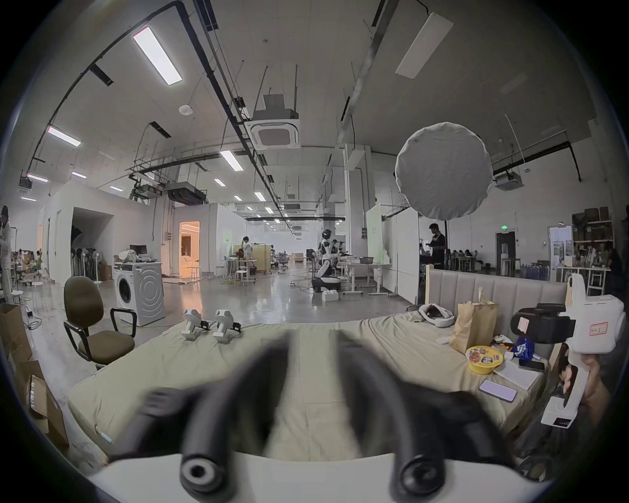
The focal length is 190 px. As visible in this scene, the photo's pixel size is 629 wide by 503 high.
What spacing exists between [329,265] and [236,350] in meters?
3.892

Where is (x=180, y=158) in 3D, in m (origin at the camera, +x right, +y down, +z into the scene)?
(-5.245, -3.697, 5.426)

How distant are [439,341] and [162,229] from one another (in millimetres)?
8308

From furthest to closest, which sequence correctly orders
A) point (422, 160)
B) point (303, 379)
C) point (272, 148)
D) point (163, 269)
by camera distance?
point (163, 269), point (272, 148), point (422, 160), point (303, 379)

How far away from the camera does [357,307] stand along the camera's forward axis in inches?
123.92

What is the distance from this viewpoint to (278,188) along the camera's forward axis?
26.624 feet

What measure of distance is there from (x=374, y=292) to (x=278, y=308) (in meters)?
2.295

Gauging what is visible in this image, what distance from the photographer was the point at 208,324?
1.030 m

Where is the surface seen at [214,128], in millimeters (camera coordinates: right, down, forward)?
(-3248, -4013, 4578)

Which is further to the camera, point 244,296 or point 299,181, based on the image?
point 299,181

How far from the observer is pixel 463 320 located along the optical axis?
0.653 meters

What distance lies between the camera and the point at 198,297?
3624 millimetres

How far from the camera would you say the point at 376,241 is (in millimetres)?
4400

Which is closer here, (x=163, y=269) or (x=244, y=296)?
(x=244, y=296)

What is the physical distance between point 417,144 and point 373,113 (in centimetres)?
474.7

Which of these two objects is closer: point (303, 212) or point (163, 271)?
point (163, 271)

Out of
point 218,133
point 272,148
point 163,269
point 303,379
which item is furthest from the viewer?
point 163,269

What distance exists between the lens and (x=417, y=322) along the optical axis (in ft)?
3.620

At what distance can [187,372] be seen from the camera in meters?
0.550

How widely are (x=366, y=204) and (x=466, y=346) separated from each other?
6310 mm

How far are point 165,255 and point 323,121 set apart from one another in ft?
24.687

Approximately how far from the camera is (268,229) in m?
7.676

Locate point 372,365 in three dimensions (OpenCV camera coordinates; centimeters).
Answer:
(25.2, 49.4, 68.8)
